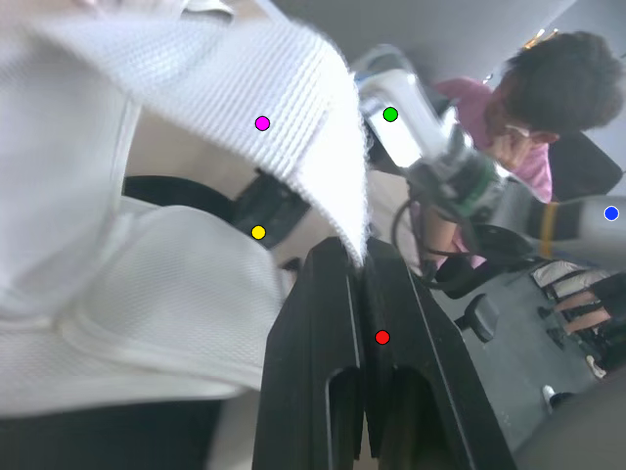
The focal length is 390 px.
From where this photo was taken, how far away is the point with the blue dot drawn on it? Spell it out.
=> thirty-three centimetres
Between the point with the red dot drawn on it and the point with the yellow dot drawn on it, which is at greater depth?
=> the point with the yellow dot drawn on it
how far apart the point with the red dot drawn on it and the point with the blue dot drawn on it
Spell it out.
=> thirty-seven centimetres
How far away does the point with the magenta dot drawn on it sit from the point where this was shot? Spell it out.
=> seven centimetres
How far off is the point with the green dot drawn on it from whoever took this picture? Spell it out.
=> eighteen centimetres
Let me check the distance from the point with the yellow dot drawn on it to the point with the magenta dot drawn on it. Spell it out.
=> fifteen centimetres
